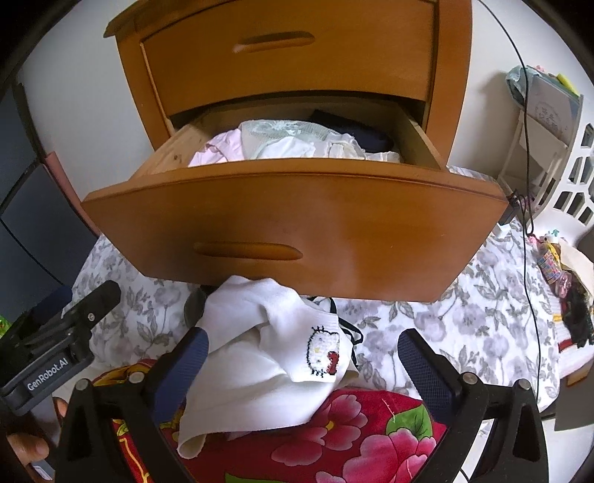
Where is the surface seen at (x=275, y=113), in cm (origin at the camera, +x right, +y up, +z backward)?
(-4.7, 27.2, -35.2)

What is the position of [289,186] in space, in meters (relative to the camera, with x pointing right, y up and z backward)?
(-0.007, 0.044, -0.127)

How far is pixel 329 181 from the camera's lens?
0.120 meters

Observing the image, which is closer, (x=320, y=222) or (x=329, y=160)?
(x=329, y=160)

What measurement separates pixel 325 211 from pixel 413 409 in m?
0.170

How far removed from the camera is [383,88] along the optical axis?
0.208 metres

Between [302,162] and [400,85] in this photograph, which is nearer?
[302,162]

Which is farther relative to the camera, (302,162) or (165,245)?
(165,245)

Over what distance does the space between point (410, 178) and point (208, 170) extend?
0.121 m

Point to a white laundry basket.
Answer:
(572, 178)

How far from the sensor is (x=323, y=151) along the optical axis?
251 millimetres

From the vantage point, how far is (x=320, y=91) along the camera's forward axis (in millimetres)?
314

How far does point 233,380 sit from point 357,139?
1.141ft

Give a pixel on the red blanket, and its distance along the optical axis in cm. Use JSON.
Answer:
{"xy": [356, 438], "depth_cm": 11.8}

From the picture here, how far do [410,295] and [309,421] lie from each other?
0.500ft

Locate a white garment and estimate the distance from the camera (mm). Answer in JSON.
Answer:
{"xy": [267, 356], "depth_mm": 177}

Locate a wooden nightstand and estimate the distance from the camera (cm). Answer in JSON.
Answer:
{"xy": [297, 67], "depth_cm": 20.1}

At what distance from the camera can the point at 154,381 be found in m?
0.062

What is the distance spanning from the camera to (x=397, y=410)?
0.460 feet

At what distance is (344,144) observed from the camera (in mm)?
265

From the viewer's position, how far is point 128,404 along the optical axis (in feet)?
0.154
